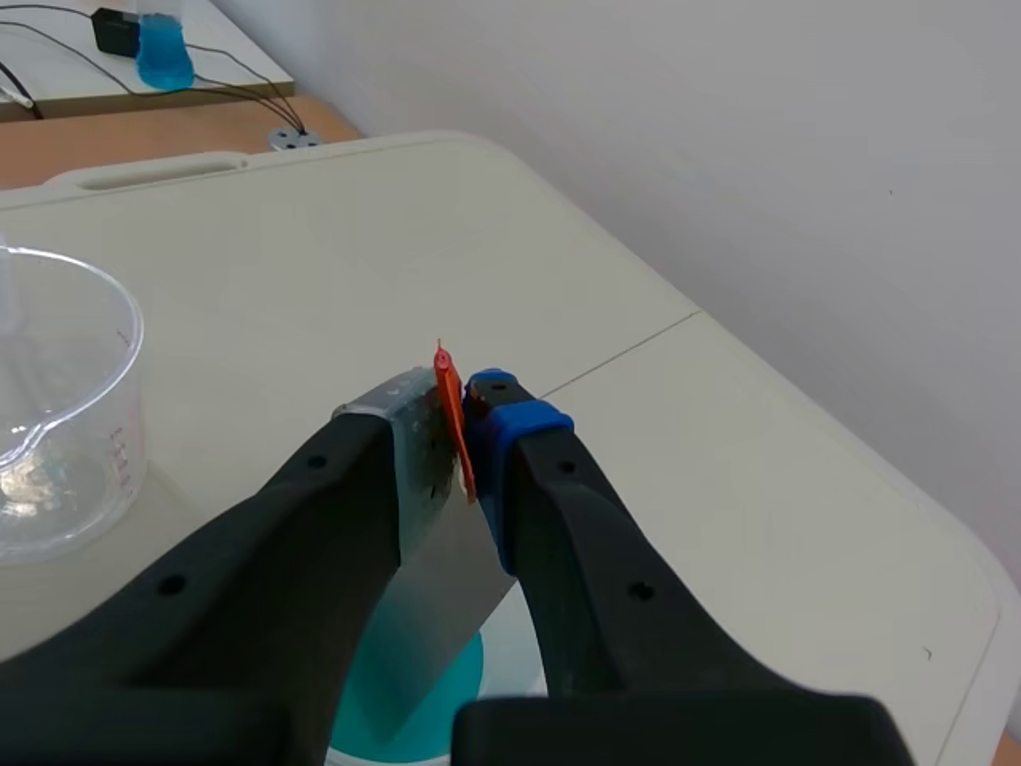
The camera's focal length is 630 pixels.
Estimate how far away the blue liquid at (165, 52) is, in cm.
78.1
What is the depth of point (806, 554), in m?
0.34
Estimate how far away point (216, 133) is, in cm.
82.6
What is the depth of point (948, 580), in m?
0.35
